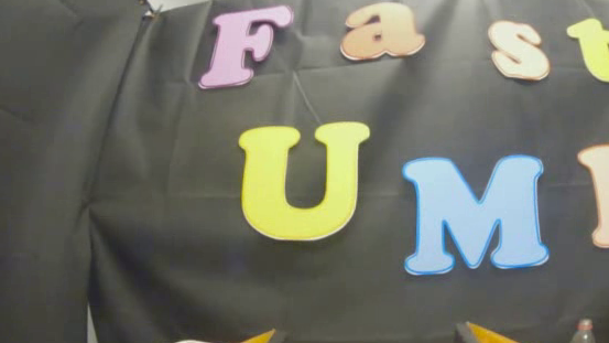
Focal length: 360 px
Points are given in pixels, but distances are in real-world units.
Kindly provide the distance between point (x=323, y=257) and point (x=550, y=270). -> 594mm
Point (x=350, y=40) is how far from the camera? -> 1047mm
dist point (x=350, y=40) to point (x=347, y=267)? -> 774mm
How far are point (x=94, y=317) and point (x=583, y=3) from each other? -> 2136mm
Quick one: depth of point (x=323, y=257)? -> 861mm
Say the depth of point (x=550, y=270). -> 705mm
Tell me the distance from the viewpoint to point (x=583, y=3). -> 874mm
